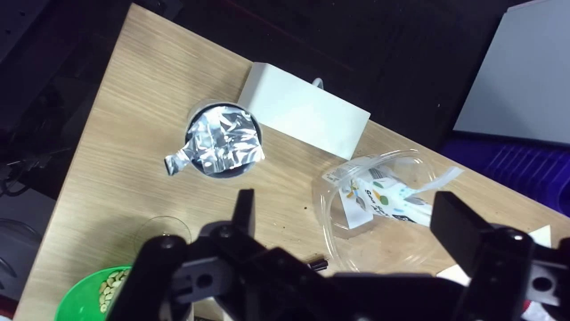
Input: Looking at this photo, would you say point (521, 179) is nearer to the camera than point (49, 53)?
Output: no
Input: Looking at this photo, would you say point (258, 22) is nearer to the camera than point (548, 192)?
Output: no
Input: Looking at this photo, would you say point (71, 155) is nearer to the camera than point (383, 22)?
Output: yes
